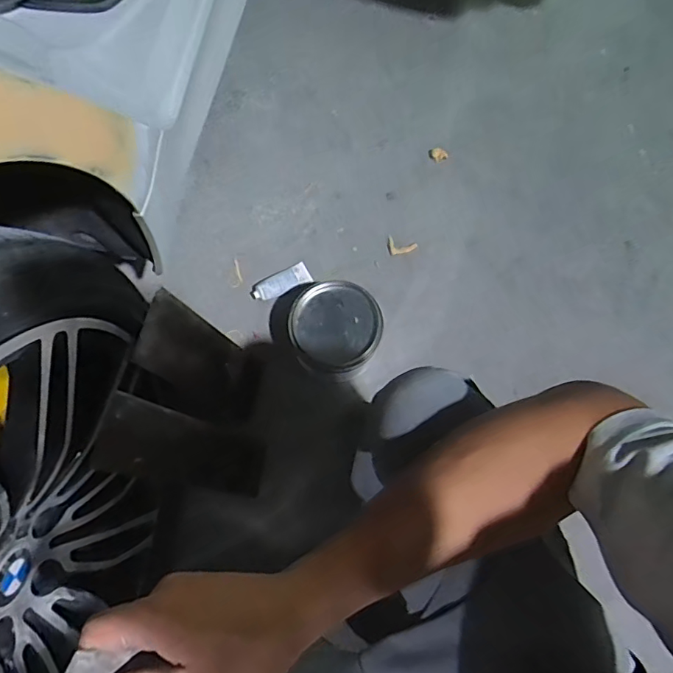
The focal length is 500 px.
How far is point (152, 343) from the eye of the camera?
603mm

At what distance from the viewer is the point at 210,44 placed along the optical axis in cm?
70.7

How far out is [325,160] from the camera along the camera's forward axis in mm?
949

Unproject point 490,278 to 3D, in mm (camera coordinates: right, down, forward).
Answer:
(275, -104, 897)

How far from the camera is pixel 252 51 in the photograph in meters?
1.015

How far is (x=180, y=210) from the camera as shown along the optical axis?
0.946 metres

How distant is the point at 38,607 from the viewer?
0.521 metres

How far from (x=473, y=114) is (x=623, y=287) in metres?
0.414

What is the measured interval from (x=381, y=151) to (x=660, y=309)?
1.918 ft

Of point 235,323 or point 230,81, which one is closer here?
point 235,323

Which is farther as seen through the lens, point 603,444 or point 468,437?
point 468,437

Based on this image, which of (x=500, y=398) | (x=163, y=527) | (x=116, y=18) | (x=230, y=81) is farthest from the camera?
(x=230, y=81)

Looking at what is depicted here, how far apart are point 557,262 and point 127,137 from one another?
2.431 feet

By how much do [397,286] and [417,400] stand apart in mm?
539

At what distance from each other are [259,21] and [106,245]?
23.96 inches

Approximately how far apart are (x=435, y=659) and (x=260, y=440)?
0.487 meters

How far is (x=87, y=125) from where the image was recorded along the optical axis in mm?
410

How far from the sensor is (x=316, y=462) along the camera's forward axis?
3.122 feet

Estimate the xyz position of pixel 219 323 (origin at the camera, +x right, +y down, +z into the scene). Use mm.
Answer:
(-209, -23, 893)

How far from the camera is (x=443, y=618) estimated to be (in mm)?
419

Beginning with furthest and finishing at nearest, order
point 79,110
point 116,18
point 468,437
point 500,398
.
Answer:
point 500,398
point 116,18
point 79,110
point 468,437

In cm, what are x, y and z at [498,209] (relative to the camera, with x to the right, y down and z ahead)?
(30.4, -23.7, 93.6)

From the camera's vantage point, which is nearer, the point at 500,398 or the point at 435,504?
the point at 435,504
